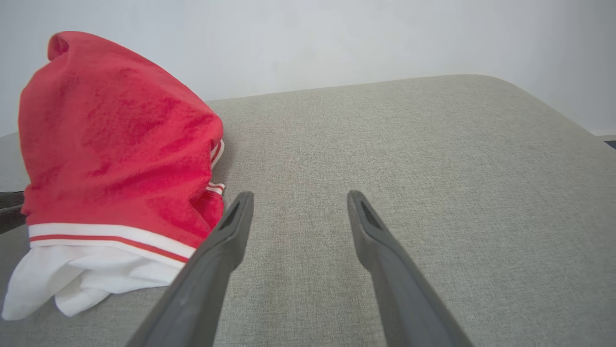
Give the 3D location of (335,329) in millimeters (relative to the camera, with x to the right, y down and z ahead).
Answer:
(18, 98, 147)

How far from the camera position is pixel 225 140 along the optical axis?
0.288 meters

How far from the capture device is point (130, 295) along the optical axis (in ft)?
0.555

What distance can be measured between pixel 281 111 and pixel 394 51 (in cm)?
34.1

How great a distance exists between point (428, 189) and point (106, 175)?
0.274 metres

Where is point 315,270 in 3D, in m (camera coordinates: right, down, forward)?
(0.007, 0.071, 0.171)

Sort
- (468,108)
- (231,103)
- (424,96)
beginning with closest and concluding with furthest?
1. (468,108)
2. (424,96)
3. (231,103)

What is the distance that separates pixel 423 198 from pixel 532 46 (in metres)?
0.596

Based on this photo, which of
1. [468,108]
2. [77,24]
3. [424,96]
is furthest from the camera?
[77,24]

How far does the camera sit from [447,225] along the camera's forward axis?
18.6cm

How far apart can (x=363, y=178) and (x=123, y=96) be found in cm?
22.1

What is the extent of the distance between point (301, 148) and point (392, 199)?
0.365ft

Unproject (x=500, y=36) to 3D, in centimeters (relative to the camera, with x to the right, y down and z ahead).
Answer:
(42.4, -29.7, 49.4)

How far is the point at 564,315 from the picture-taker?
137 mm

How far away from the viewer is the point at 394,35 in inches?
19.44

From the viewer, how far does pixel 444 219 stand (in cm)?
19.0

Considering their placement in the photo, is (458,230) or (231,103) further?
(231,103)

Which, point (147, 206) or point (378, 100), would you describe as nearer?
point (147, 206)

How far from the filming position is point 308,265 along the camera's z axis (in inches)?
6.83

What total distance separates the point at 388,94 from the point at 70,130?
37.3 cm

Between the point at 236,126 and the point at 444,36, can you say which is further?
the point at 444,36

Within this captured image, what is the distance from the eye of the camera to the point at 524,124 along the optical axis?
0.279 meters

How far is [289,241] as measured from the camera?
0.612ft
